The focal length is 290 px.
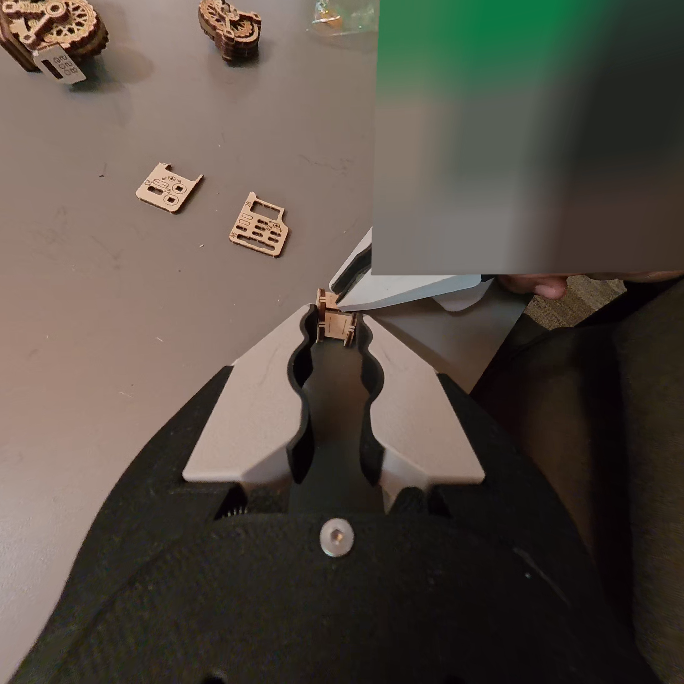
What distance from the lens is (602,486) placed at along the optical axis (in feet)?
0.424

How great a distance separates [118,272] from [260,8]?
26.2 cm

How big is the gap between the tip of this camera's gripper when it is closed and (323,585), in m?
0.120

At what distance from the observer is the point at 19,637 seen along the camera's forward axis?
0.093 meters

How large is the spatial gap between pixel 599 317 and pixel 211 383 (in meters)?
0.292

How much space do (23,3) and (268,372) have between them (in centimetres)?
24.2

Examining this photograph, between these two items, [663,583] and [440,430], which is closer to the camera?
[440,430]

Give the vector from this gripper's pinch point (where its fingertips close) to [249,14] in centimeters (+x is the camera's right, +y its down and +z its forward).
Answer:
(-6.5, -21.6, 5.0)

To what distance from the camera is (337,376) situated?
15.0 centimetres

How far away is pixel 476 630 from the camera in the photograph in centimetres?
4.1

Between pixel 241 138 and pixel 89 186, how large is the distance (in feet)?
0.300

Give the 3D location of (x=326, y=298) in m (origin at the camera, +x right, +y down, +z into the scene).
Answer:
(-0.008, -0.023, 0.150)

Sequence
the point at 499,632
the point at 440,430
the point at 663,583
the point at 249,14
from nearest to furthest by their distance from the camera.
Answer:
1. the point at 499,632
2. the point at 440,430
3. the point at 663,583
4. the point at 249,14

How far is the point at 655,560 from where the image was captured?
0.104 m

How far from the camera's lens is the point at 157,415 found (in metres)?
0.124

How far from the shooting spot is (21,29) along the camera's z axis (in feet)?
0.491

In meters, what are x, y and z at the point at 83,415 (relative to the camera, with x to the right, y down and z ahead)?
(-0.105, 0.030, 0.117)

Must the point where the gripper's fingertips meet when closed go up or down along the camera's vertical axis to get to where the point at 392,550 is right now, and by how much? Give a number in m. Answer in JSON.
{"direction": "down", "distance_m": 0.050}

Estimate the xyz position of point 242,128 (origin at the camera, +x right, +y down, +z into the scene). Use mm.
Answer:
(-65, -140, 189)

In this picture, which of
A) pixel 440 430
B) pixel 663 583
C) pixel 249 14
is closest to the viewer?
pixel 440 430

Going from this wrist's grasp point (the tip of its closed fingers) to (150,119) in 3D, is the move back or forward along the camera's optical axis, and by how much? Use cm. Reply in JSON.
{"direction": "forward", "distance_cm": 1.9}

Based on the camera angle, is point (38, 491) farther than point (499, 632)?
Yes

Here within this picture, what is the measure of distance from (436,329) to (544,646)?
149mm

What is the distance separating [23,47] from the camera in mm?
151

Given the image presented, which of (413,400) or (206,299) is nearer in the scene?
(413,400)

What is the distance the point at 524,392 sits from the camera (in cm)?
17.6

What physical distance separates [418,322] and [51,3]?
0.259m
